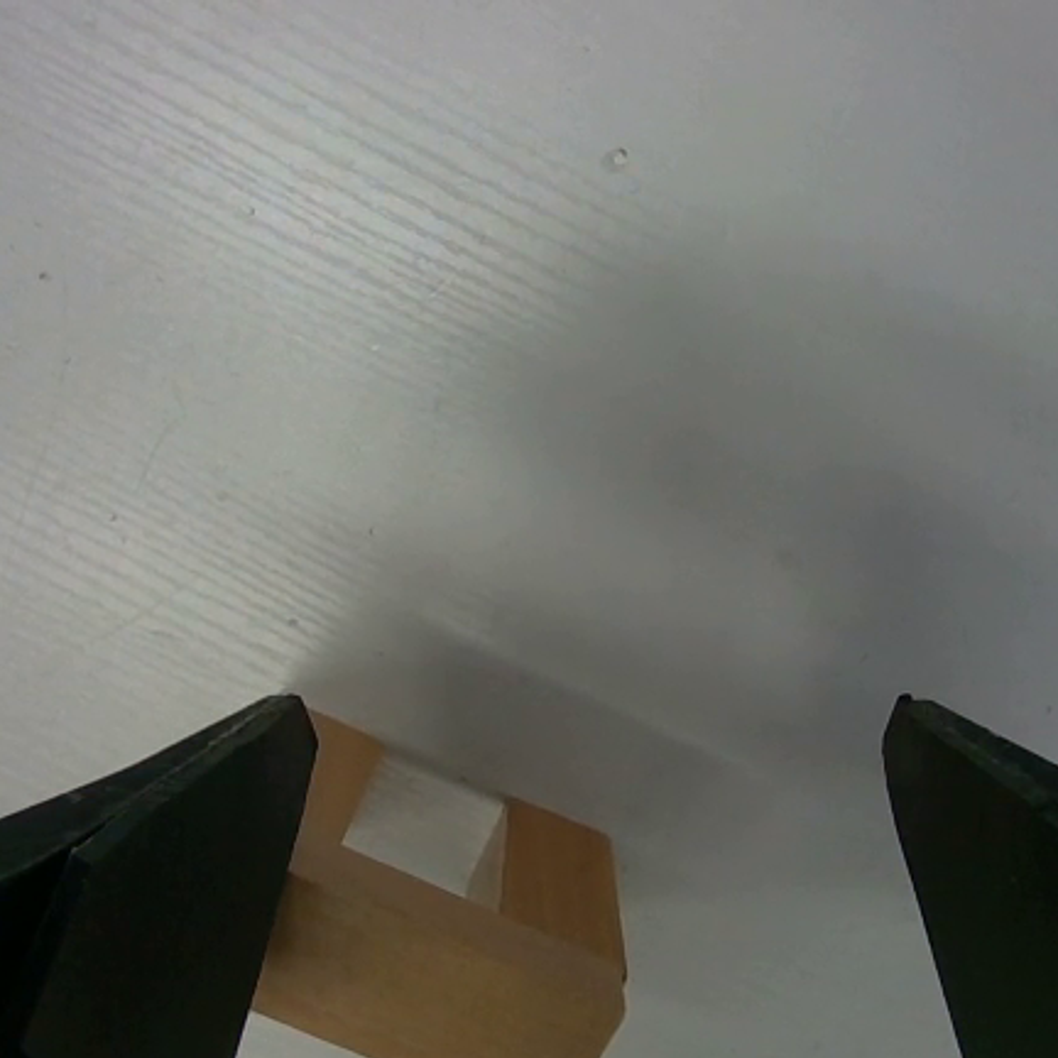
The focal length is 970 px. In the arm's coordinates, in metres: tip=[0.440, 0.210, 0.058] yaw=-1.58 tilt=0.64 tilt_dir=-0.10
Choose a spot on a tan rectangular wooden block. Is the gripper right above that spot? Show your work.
Tan rectangular wooden block: pixel (385, 966)
Spot straight below the gripper: (580, 630)
Error right in the image ≈ -0.033 m
Error up in the image ≈ -0.035 m
Image right, in the arm's axes = (cos(yaw), sin(yaw)) = (cos(-1.58), sin(-1.58)) = (-0.009, -1.000)
Image up, in the arm's axes = (-sin(yaw), cos(yaw)) = (1.000, -0.009)
Move = error right · image right + error up · image up = -0.033 · (-0.009, -1.000) + (-0.035) · (1.000, -0.009) = (-0.035, 0.033) m
Target = tip + move = (0.440, 0.210) + (-0.035, 0.033) = (0.405, 0.243) m
Length of the move = √((-0.035)² + 0.033²) = 0.048 m
Lined up (within 0.02 m)? 0.048 ≥ 0.02, so no
